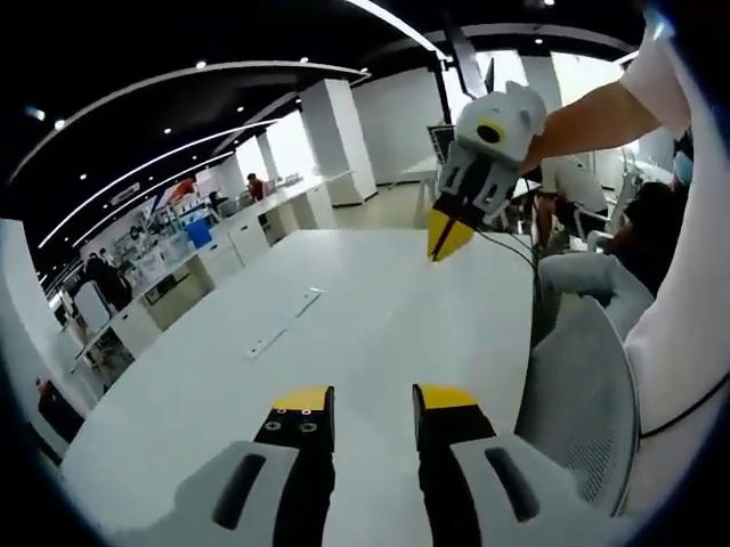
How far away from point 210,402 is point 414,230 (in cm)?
89.6

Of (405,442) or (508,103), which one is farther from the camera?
(405,442)

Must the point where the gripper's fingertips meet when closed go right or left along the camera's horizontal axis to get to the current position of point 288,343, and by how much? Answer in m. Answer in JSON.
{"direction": "left", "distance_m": 0.202}

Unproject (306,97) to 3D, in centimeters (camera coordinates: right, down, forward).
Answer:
(-123.7, -335.5, 356.3)

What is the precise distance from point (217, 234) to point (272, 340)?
233.3cm

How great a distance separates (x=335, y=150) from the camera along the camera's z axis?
396.5cm

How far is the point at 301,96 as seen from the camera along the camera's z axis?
11.786 feet

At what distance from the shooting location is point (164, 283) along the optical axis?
3.31 meters

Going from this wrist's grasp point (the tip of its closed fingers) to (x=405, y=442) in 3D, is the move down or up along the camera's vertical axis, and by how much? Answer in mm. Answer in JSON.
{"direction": "down", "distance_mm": 204}

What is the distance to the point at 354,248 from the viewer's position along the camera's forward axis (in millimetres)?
919

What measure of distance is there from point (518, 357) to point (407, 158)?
4.83 metres

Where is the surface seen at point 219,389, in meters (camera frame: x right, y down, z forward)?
(-0.368, 0.278, 0.452)

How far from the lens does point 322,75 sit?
3169 mm

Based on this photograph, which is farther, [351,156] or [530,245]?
[351,156]

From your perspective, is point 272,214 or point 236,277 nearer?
point 236,277

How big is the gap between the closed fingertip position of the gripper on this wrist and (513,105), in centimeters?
24.1

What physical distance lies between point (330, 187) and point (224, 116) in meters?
2.85

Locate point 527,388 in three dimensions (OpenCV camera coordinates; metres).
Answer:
(0.273, 0.199, 0.324)

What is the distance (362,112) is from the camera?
170.28 inches

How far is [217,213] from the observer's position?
3.35m

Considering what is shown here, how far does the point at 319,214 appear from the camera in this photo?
310.1 centimetres

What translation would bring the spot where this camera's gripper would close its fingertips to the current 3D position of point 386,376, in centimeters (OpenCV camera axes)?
(2.9, 13.8, 29.2)

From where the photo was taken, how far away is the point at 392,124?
420.1cm

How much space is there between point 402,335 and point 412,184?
481.2 centimetres

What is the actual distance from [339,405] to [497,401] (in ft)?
0.89

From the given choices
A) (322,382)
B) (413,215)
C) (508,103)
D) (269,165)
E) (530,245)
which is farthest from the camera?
(269,165)

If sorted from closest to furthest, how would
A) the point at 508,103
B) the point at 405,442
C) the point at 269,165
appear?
the point at 508,103 → the point at 405,442 → the point at 269,165
